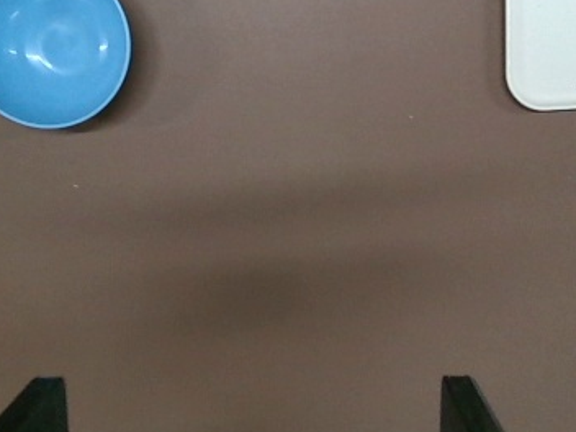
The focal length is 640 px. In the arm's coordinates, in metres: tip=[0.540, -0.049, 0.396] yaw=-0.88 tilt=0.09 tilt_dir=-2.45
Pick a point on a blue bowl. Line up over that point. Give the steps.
Blue bowl: at (41, 35)
Spot straight below the gripper: (284, 140)
Offset right in the picture ≈ -0.201 m
Offset up in the picture ≈ 0.095 m
Picture right, in the arm's axes = (cos(yaw), sin(yaw)) = (cos(-0.88), sin(-0.88)) = (0.637, -0.771)
Picture up, in the arm's axes = (-sin(yaw), cos(yaw)) = (0.771, 0.637)
Move = offset right × picture right + offset up × picture up = -0.201 × (0.637, -0.771) + 0.095 × (0.771, 0.637) = (-0.055, 0.215) m
New position = tip + move = (0.540, -0.049) + (-0.055, 0.215) = (0.485, 0.166) m
Length of the move = √((-0.055)² + 0.215²) = 0.222 m
Lined up already (within 0.02 m)? 0.222 ≥ 0.02, so no
